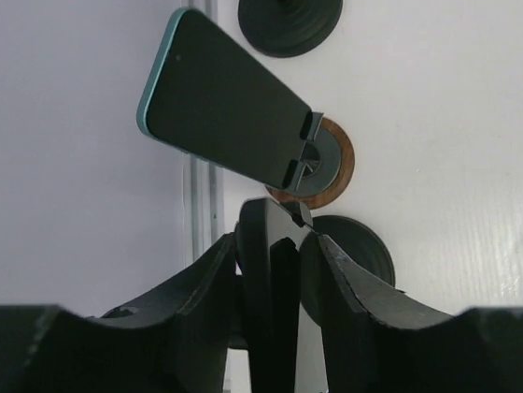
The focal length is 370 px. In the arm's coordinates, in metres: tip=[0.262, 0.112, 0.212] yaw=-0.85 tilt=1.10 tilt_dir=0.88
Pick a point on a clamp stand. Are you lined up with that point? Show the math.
Clamp stand: at (289, 14)
Going straight down, the gripper lands at: (275, 242)
Gap right in the picture ≈ -0.043 m, after correcting for the viewing angle (in raw pixels, the point is right of the landing spot)
Gap up in the picture ≈ 0.243 m
Picture right, in the arm's axes = (cos(yaw), sin(yaw)) = (cos(-0.85), sin(-0.85)) = (0.660, -0.751)
Picture up, in the arm's axes = (-sin(yaw), cos(yaw)) = (0.751, 0.660)
Move = gap right × picture right + gap up × picture up = -0.043 × (0.660, -0.751) + 0.243 × (0.751, 0.660) = (0.154, 0.193) m
Target = tip + move = (0.262, 0.112) + (0.154, 0.193) = (0.416, 0.305) m
Length of the move = √(0.154² + 0.193²) = 0.247 m
Lined up (within 0.02 m)? 0.247 ≥ 0.02, so no
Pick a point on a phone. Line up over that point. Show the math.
Phone: at (212, 103)
Going straight down, the gripper lands at: (275, 242)
Gap right in the picture ≈ -0.047 m
Gap up in the picture ≈ 0.081 m
Picture right, in the arm's axes = (cos(yaw), sin(yaw)) = (cos(-0.85), sin(-0.85)) = (0.660, -0.751)
Picture up, in the arm's axes = (-sin(yaw), cos(yaw)) = (0.751, 0.660)
Move = gap right × picture right + gap up × picture up = -0.047 × (0.660, -0.751) + 0.081 × (0.751, 0.660) = (0.030, 0.089) m
Target = tip + move = (0.262, 0.112) + (0.030, 0.089) = (0.292, 0.201) m
Length of the move = √(0.030² + 0.089²) = 0.094 m
Lined up already (within 0.02 m)? 0.094 ≥ 0.02, so no
